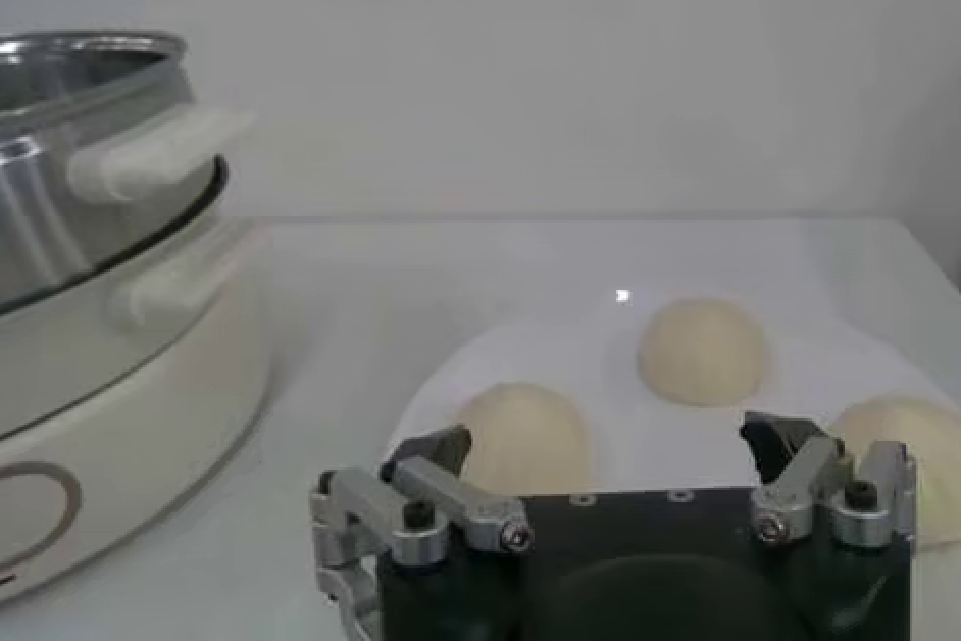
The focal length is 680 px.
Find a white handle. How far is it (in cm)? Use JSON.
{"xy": [125, 168], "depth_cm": 28.5}
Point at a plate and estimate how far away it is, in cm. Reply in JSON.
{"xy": [664, 446], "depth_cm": 38.7}
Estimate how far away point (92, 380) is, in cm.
31.6
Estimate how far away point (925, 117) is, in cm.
60.7
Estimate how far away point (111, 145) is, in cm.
29.3
